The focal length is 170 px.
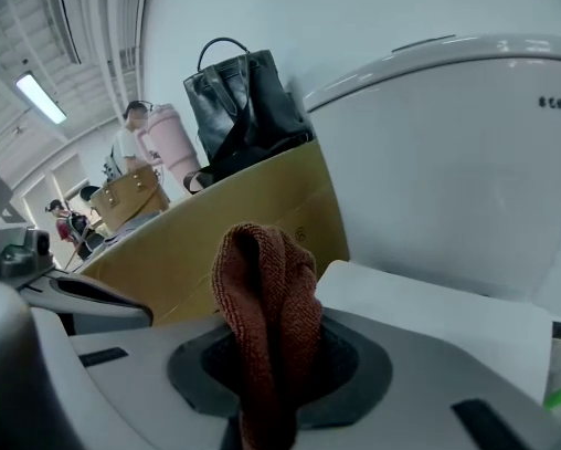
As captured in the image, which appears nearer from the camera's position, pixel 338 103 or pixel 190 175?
pixel 338 103

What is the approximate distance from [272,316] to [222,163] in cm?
26.5

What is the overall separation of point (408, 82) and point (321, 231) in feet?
1.187

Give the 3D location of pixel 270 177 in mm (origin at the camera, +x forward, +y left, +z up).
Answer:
(317, 21, 92)

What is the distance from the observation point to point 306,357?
7.0 centimetres

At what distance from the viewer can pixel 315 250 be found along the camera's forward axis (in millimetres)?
424

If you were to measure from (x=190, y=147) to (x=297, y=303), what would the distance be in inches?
17.46

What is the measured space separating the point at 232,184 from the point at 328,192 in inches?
10.47

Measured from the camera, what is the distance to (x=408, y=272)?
23.7 cm

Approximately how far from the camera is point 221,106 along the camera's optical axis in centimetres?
31.5

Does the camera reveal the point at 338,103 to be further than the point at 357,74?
Yes

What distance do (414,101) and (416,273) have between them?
0.250 metres

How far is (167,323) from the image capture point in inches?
8.97

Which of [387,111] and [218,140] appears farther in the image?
[218,140]

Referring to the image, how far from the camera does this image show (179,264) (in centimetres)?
23.5

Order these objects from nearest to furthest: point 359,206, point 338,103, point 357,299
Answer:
point 338,103
point 357,299
point 359,206

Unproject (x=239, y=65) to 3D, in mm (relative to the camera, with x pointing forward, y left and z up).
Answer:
(292, 100, 369)

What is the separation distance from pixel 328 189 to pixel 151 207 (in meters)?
0.485

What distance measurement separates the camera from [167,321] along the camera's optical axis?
22.8cm

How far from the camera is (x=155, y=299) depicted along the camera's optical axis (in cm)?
21.5

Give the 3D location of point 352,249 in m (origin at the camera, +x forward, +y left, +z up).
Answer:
(0.316, -0.144, -0.049)

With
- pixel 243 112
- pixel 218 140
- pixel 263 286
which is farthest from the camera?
pixel 218 140

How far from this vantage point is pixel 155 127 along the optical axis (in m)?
0.314
